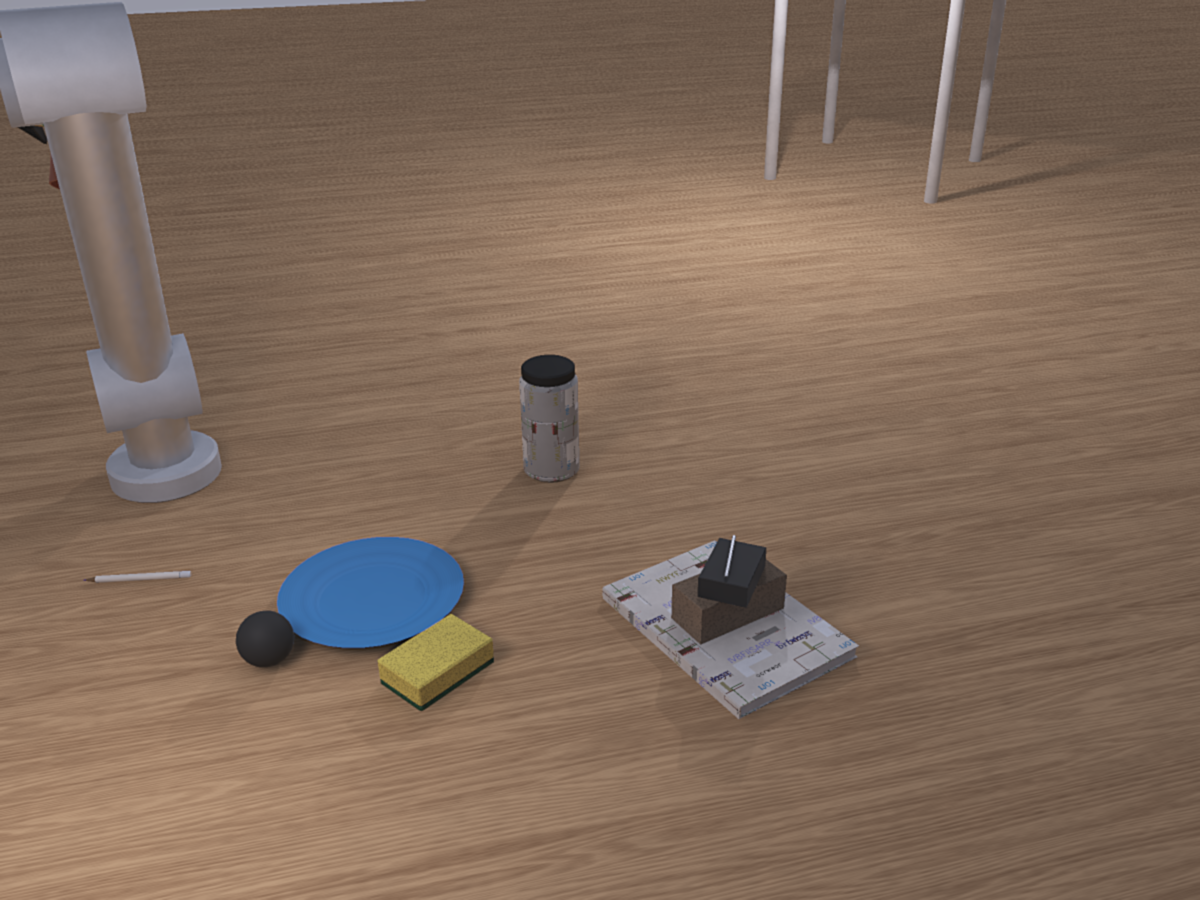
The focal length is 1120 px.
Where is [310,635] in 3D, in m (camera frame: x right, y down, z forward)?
(-0.298, 0.191, 1.150)

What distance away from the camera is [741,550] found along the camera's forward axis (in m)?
1.15

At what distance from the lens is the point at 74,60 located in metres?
1.06

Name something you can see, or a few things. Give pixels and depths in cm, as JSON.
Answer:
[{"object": "pen", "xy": [140, 577], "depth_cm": 125.6}, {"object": "box", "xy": [738, 576], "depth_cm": 111.1}]

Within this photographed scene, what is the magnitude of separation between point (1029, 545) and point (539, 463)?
0.60 m

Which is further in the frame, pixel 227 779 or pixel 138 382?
pixel 138 382

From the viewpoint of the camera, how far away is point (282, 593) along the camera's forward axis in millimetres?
1211

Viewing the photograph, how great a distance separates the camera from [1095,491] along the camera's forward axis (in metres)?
1.41

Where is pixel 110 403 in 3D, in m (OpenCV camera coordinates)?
(-0.584, -0.056, 1.333)

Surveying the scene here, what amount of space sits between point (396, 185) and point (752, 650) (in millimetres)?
1807

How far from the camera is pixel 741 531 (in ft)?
4.38

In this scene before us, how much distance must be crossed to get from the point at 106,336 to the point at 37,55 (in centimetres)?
34.8

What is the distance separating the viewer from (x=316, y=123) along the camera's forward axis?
3142 millimetres

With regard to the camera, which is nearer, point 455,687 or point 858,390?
point 455,687

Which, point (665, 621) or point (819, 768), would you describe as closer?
point (819, 768)

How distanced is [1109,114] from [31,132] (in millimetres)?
2768

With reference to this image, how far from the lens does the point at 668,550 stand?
130.2 cm

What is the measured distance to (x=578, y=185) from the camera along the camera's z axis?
8.496ft
